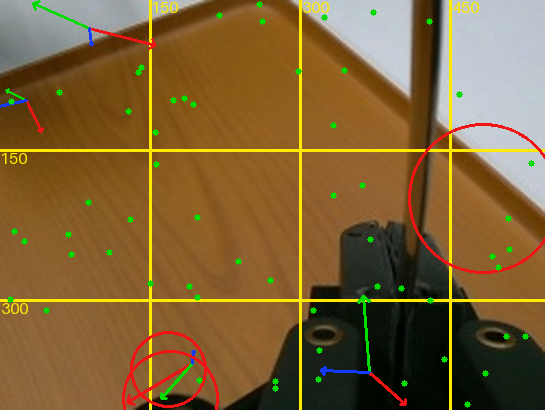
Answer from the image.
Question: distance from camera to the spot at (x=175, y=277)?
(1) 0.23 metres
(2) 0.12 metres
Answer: (1)

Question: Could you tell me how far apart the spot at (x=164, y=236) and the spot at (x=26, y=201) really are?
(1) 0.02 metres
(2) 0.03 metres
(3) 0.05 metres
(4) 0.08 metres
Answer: (4)

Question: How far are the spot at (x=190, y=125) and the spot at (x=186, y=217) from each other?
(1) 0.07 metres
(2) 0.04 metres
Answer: (1)

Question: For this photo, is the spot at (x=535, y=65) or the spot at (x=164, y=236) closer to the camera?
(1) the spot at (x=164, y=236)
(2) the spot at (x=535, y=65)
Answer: (1)

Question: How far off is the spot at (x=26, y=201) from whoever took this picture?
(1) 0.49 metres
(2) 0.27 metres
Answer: (2)

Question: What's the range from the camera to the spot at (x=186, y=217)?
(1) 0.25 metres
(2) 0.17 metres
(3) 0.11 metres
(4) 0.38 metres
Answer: (1)

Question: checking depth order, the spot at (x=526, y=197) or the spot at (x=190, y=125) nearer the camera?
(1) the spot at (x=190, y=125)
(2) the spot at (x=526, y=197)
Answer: (2)

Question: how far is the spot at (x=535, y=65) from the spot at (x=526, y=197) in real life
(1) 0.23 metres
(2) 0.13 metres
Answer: (2)

